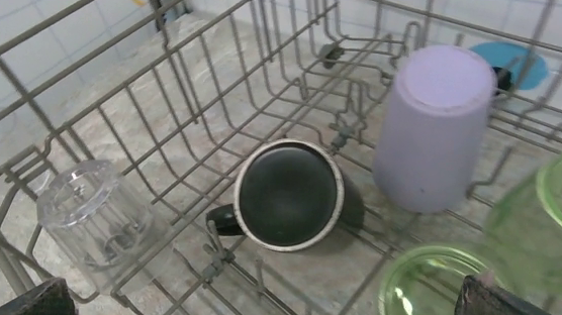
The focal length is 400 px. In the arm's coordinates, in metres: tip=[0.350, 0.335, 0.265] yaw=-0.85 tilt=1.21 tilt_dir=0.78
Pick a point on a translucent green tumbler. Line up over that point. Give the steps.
Translucent green tumbler: pixel (429, 306)
Going straight down, the gripper lands: below the picture
Gap right in the picture: about 0.063 m
Gap up in the picture: about 0.035 m
Picture right, in the arm's axes = (cos(yaw), sin(yaw)) = (cos(-0.85), sin(-0.85)) = (0.660, -0.751)
Picture up, in the arm's axes = (-sin(yaw), cos(yaw)) = (0.751, 0.660)
Move = gap right * picture right + gap up * picture up = 0.063 * (0.660, -0.751) + 0.035 * (0.751, 0.660) = (0.068, -0.024) m
Goal = tip + move = (0.350, 0.335) + (0.068, -0.024) = (0.418, 0.311) m
Length of the move = sqrt(0.068^2 + (-0.024)^2) = 0.072 m
Lined up to begin with (within 0.02 m)? 0.072 >= 0.02, so no
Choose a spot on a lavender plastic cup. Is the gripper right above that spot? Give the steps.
Lavender plastic cup: pixel (431, 129)
Going straight down, the gripper lands: below the picture
Gap right in the picture: about 0.096 m
Gap up in the picture: about 0.150 m
Picture right, in the arm's axes = (cos(yaw), sin(yaw)) = (cos(-0.85), sin(-0.85)) = (0.660, -0.751)
Picture up, in the arm's axes = (-sin(yaw), cos(yaw)) = (0.751, 0.660)
Move = gap right * picture right + gap up * picture up = 0.096 * (0.660, -0.751) + 0.150 * (0.751, 0.660) = (0.176, 0.027) m
Goal = tip + move = (0.350, 0.335) + (0.176, 0.027) = (0.526, 0.362) m
Length of the move = sqrt(0.176^2 + 0.027^2) = 0.178 m
Lined up (within 0.02 m)? 0.178 >= 0.02, so no
